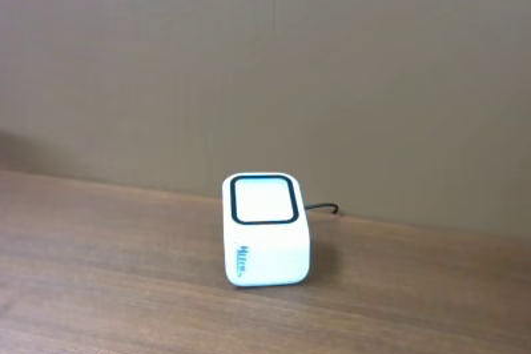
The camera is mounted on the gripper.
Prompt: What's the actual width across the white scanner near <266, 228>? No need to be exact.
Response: roughly 9 centimetres

